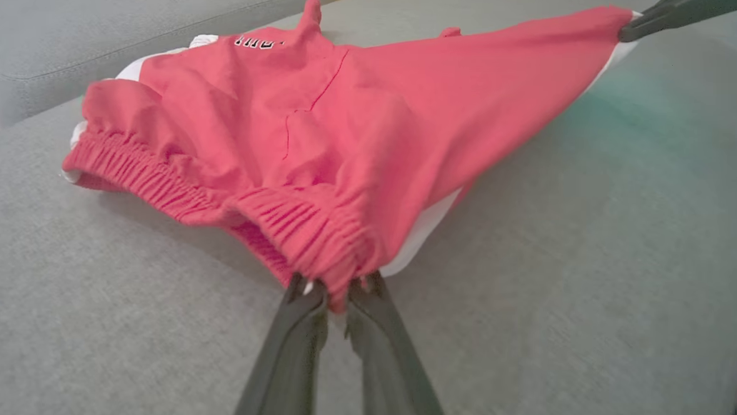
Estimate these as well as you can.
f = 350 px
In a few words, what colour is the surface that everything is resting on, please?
Grey
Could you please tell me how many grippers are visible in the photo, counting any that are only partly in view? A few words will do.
Two grippers
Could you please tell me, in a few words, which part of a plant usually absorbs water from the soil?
The roots
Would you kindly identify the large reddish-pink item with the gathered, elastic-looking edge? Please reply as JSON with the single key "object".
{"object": "piece of clothing"}
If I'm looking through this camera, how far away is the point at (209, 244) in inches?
Approx. 6 inches
